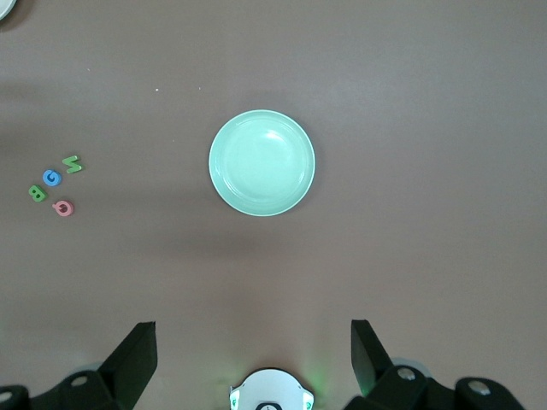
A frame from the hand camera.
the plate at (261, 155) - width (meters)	0.20
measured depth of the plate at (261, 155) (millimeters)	635
